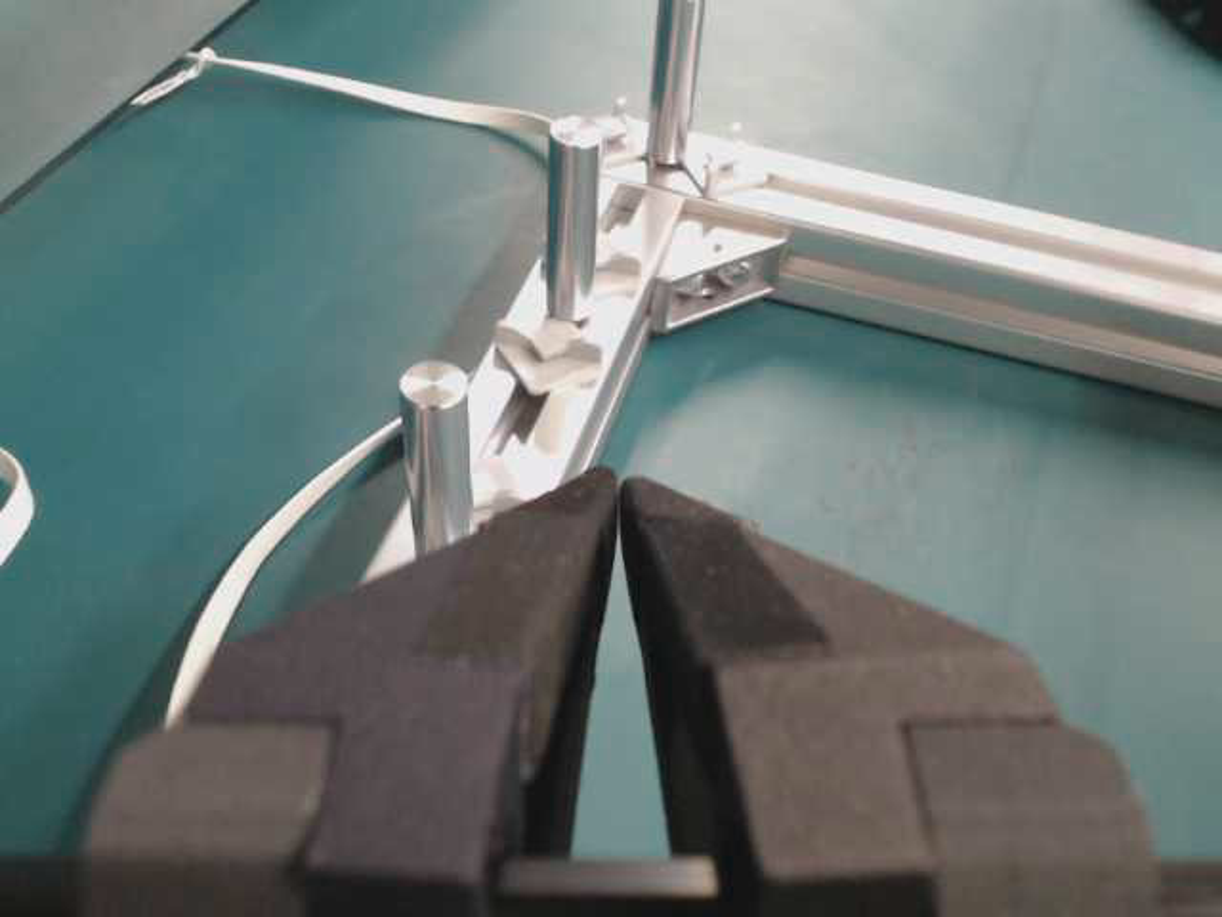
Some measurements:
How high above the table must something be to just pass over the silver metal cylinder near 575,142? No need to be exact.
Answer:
3 inches
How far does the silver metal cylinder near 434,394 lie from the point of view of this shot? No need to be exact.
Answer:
8 inches
